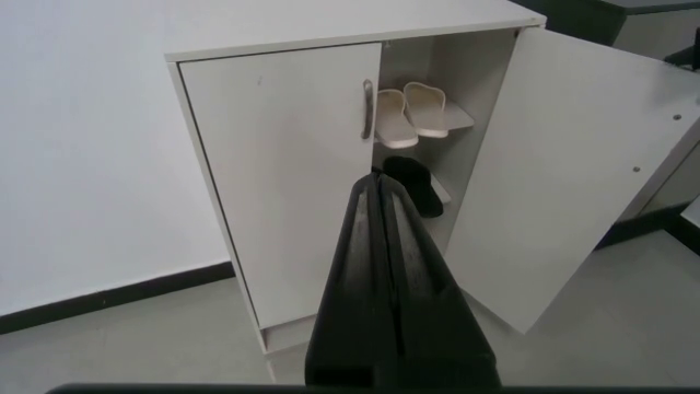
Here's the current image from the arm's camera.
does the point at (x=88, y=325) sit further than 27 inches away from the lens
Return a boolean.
true

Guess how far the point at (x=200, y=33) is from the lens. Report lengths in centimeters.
38.3 centimeters

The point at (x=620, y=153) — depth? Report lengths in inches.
18.5 inches

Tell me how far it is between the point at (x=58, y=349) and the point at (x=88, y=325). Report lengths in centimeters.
7.1 centimeters

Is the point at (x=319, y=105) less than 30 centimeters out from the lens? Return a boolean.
false

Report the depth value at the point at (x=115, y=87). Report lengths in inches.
23.5 inches

